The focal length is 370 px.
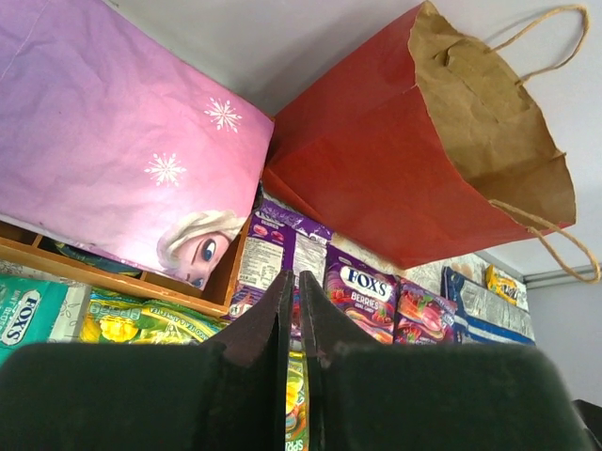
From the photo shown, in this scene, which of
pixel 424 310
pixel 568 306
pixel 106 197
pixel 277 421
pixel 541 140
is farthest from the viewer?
pixel 568 306

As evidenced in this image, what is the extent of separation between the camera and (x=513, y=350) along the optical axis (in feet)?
0.11

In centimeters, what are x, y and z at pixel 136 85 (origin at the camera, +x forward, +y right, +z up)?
(32.4, -14.8, 13.0)

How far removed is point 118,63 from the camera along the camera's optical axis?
318 millimetres

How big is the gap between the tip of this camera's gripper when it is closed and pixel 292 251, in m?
0.31

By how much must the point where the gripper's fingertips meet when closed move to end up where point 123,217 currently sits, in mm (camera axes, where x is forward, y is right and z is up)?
(146, -142, 29)

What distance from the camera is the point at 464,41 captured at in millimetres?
387

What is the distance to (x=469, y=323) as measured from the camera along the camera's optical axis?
0.68 m

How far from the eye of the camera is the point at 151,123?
0.33 m

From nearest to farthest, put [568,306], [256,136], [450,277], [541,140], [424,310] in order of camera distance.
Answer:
[256,136], [541,140], [424,310], [450,277], [568,306]

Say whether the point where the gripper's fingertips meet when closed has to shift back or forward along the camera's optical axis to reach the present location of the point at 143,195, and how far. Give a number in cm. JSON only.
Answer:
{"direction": "forward", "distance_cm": 15.7}

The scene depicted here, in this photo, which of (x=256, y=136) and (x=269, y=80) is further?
(x=269, y=80)

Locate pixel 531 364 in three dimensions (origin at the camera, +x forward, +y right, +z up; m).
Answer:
(0.034, 0.021, -0.012)

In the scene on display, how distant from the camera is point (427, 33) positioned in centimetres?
37.6

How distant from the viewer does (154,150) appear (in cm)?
32.2

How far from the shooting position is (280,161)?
423 millimetres

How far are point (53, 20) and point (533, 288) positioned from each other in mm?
1074

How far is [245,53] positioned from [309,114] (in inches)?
5.34

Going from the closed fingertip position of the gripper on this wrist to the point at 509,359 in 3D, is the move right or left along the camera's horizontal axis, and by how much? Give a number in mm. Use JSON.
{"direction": "right", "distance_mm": 23}

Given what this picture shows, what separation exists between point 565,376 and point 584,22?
0.76m

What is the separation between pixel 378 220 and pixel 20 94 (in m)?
0.35

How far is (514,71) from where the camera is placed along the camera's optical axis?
43.0cm

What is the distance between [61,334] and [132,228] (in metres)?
0.11

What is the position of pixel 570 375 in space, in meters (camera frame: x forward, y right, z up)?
(0.803, 0.594, -0.321)

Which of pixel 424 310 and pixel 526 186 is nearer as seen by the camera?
pixel 526 186

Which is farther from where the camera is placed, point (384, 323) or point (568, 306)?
point (568, 306)

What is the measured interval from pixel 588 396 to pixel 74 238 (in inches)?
38.69
